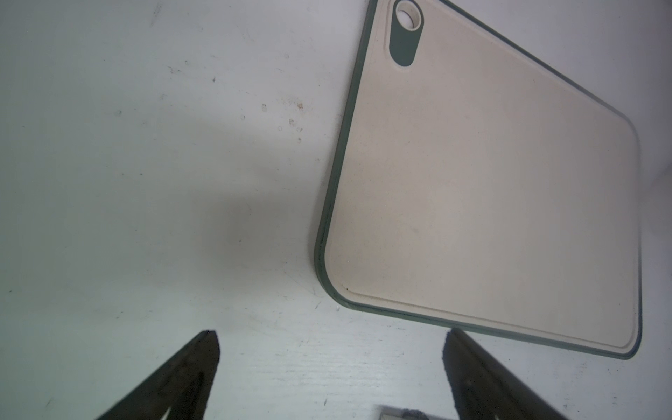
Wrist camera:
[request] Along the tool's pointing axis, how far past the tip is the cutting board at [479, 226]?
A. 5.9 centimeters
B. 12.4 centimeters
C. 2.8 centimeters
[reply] B.
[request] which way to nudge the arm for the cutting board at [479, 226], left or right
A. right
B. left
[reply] A.
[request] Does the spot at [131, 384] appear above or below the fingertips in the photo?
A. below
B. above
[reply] A.
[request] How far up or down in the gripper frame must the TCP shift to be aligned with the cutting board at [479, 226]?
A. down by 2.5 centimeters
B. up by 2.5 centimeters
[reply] A.
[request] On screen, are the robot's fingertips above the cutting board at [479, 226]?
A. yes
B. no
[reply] B.
